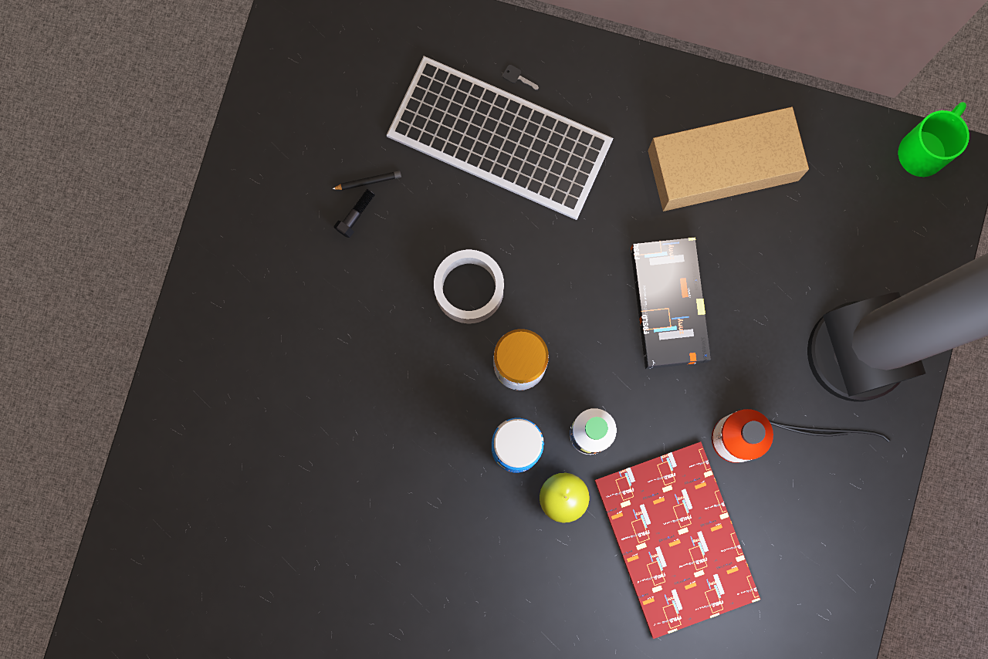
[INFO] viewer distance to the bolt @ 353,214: 2.06 m
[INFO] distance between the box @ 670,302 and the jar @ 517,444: 0.32 m
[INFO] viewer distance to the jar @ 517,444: 1.89 m
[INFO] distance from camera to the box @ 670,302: 2.02 m
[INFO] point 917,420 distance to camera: 2.04 m
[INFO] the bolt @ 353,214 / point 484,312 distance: 0.24 m
